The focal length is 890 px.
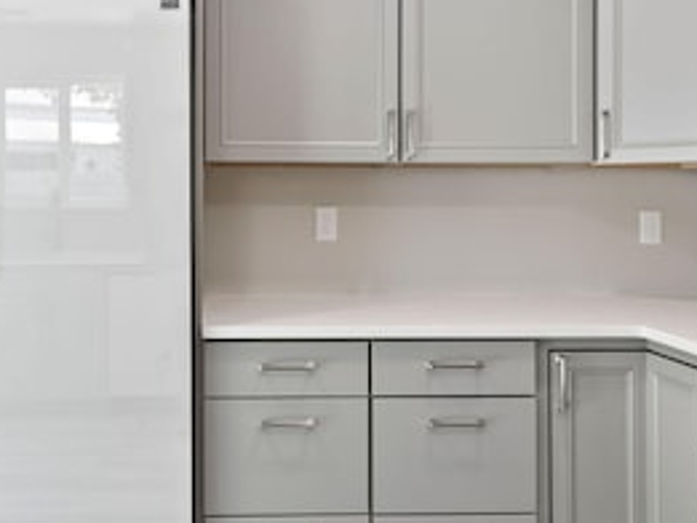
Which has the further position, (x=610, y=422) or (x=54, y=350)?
(x=610, y=422)

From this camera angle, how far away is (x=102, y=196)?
7.12ft

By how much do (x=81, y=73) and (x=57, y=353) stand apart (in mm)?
711

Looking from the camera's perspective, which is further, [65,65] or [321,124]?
[321,124]

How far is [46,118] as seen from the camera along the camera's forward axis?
2112 mm

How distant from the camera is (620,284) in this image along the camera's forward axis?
3.33 meters

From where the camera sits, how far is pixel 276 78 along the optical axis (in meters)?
2.70

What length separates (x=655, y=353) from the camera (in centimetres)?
263

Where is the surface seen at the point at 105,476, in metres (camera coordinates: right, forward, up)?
(-0.63, 2.26, -0.55)

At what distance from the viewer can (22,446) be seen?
2.20 m

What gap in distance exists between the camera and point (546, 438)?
8.68ft

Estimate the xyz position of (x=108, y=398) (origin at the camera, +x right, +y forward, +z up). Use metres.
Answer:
(-0.62, 2.24, -0.35)

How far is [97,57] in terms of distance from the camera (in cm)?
213

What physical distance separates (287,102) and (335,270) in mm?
678

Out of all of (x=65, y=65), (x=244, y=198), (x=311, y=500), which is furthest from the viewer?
(x=244, y=198)

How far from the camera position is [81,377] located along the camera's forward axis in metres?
2.22

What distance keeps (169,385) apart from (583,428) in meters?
1.17

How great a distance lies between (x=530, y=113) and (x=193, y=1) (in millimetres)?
1173

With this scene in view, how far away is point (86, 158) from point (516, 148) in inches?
54.6

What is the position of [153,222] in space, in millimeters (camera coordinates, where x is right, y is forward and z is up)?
(-497, 2207, 98)

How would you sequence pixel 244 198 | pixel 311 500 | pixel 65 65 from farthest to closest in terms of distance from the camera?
1. pixel 244 198
2. pixel 311 500
3. pixel 65 65

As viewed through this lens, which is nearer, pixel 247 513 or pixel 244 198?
pixel 247 513

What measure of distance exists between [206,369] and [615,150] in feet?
4.74
